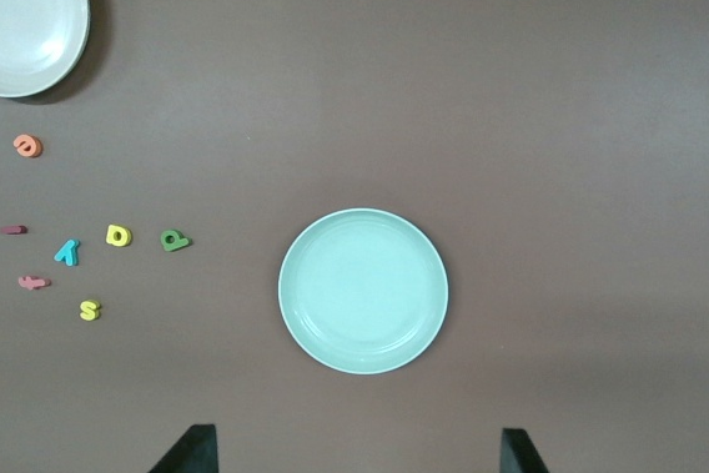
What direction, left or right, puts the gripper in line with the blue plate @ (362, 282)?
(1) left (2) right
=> (1) left
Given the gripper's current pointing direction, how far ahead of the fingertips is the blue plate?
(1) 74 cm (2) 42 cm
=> (2) 42 cm
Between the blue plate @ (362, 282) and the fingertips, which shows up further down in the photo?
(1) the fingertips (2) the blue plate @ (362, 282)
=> (1) the fingertips
